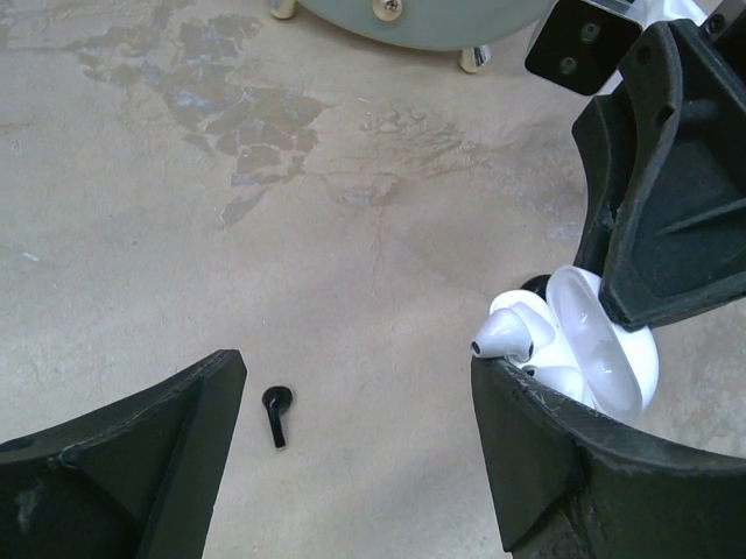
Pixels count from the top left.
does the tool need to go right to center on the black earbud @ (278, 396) no
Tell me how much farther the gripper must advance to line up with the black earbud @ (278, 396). Approx. 0.040 m.
